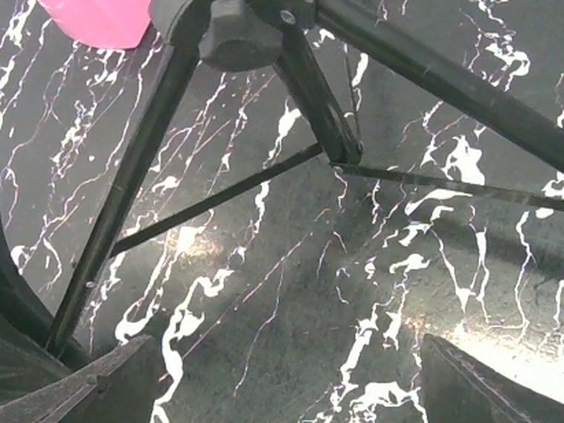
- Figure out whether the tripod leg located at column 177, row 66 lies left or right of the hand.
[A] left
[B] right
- [A] left
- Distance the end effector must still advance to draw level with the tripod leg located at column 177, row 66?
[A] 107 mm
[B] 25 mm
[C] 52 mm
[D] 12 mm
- [A] 107 mm
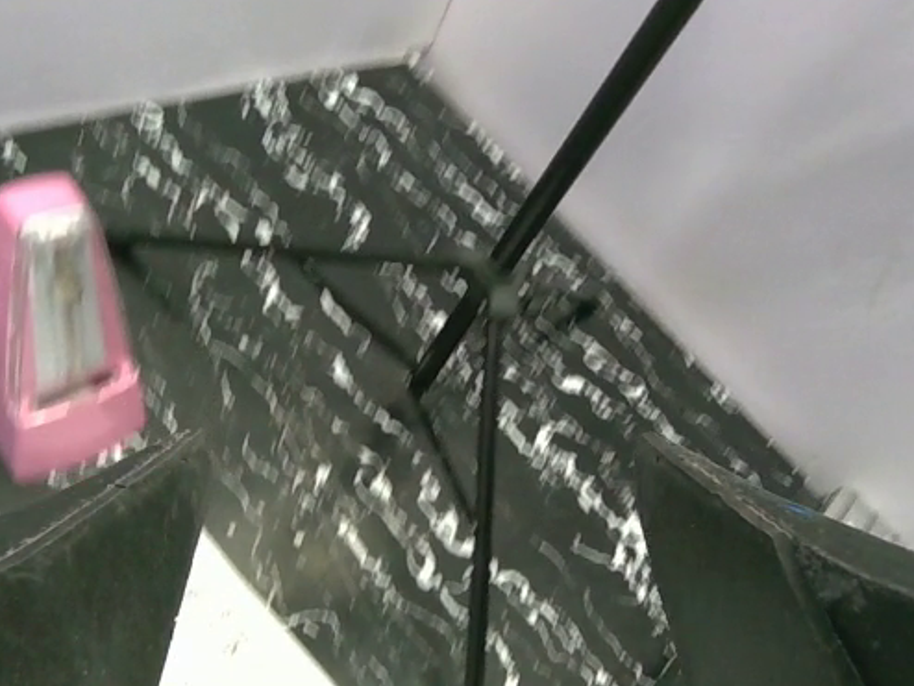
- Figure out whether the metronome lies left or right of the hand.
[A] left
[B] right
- [A] left
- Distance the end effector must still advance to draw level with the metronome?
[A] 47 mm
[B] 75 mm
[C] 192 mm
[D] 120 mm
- [C] 192 mm
